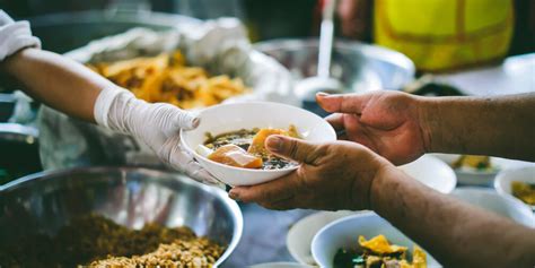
**Question:** How long is the white ceramic bowl seen at (250, 121) in reality? Report lengths in mm. Format: JSON
**Answer:** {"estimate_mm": 168}

**Question:** Which sits closer to the camera, the white ceramic bowl seen at (250, 121) or the stainless steel bowl seen at (344, 62), in this frame? Format: JSON
**Answer:** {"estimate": "white ceramic bowl"}

